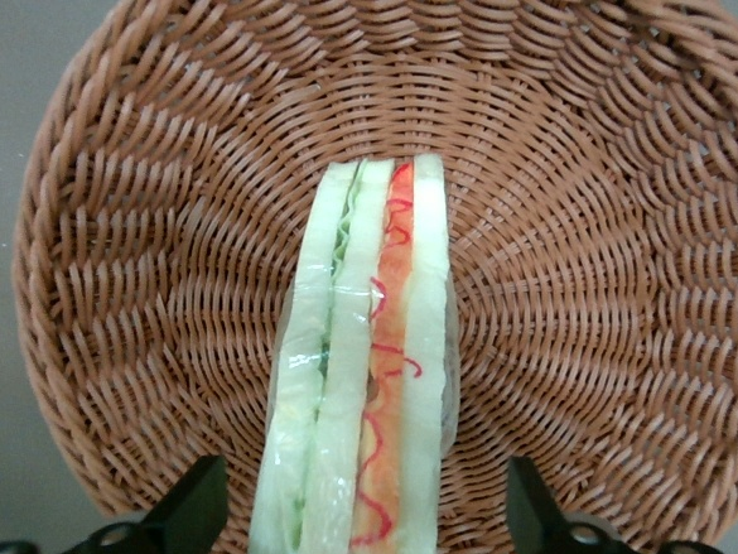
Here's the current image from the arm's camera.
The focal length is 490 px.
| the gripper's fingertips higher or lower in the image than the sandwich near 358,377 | lower |
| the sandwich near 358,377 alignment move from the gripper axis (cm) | left: 0.2, up: 3.7 |
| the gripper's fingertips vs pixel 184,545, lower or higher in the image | higher |
